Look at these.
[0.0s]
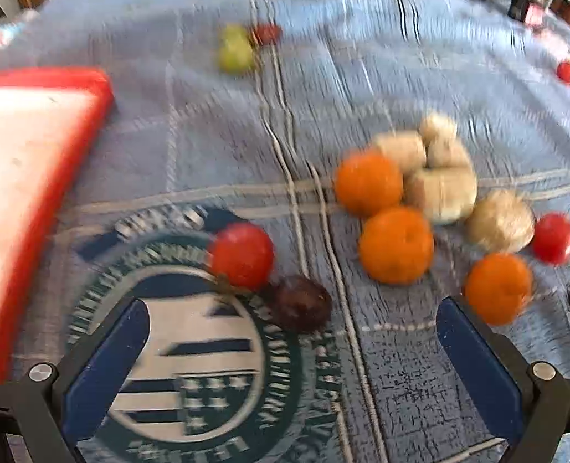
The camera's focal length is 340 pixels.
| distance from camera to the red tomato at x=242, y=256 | 0.15 m |
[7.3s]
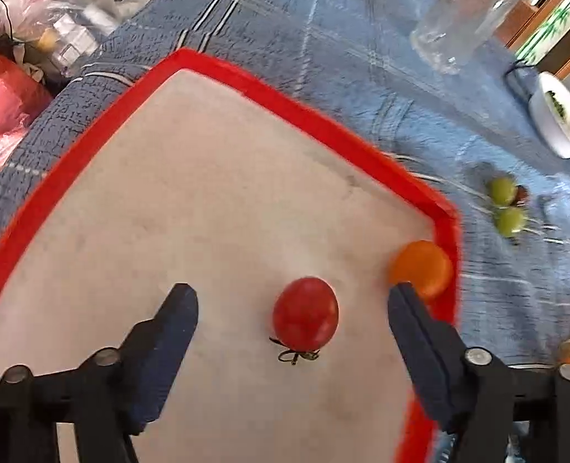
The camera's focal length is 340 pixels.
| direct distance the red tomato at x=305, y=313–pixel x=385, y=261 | 0.08 m |
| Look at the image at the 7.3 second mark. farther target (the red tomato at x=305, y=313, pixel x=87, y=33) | Pixel x=87, y=33 |
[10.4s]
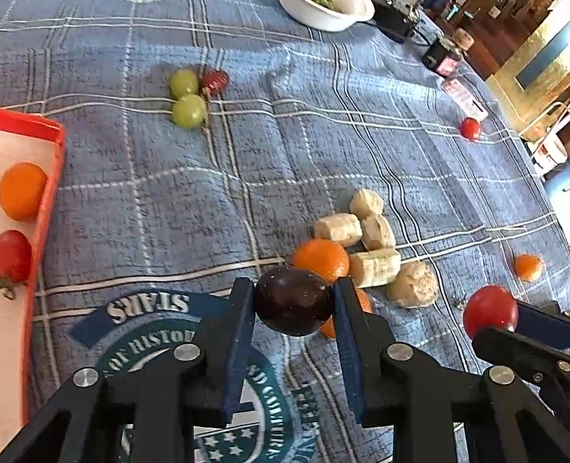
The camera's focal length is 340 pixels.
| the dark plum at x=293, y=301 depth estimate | 0.11 m |
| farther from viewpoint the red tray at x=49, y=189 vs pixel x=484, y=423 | The red tray at x=49, y=189 |
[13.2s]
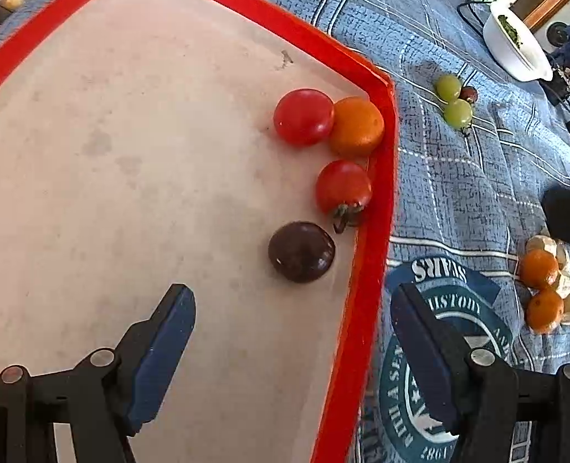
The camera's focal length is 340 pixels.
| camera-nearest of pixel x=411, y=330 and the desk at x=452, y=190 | Pixel x=411, y=330 |
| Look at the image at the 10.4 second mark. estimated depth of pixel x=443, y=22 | 2.52 m |
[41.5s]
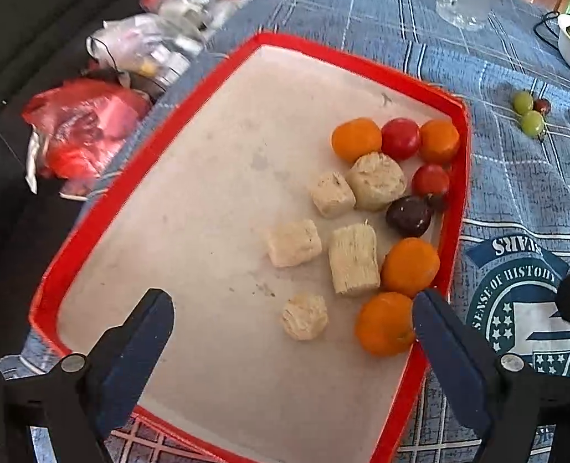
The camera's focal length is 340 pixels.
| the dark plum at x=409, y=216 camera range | 0.20 m |
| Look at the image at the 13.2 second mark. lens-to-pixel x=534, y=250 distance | 0.23 m |
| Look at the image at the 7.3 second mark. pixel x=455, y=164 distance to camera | 0.27 m |
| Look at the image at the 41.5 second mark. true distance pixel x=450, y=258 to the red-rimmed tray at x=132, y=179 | 0.20 m |
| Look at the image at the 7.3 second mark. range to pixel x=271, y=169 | 0.19 m |
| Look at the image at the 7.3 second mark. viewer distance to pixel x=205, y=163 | 0.18 m |
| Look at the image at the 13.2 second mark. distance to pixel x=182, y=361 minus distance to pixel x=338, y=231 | -0.04 m |
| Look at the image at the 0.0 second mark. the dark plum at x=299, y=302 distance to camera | 0.14 m |
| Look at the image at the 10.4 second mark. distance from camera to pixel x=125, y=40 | 0.27 m |
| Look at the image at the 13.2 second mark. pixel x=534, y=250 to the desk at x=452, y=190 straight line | 0.09 m |
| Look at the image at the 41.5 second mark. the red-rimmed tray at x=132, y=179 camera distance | 0.21 m |
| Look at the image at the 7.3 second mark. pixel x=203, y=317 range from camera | 0.15 m |
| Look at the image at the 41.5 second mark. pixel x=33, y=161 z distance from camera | 0.57 m |
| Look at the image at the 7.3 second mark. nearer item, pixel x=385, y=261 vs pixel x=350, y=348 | Pixel x=350, y=348 |
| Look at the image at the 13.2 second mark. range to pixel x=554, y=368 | 0.22 m |
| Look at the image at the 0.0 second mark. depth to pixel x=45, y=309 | 0.15 m |
